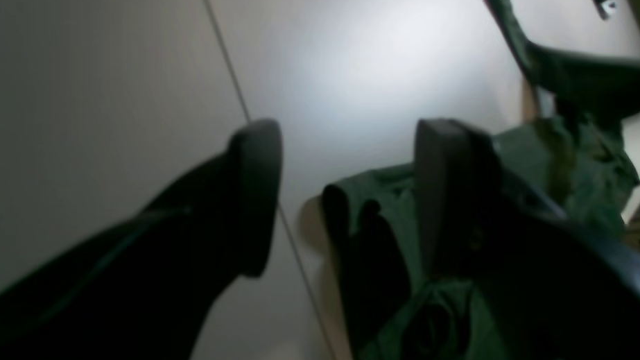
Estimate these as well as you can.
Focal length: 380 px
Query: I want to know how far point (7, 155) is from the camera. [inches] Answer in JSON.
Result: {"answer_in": 6.9}
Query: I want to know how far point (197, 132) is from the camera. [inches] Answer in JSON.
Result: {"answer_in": 8.7}
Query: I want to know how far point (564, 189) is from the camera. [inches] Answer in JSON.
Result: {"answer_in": 17.7}
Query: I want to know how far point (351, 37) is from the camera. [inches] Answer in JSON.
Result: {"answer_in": 12.1}
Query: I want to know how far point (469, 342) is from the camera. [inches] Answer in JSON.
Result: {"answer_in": 10.8}
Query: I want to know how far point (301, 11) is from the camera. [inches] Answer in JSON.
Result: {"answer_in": 11.2}
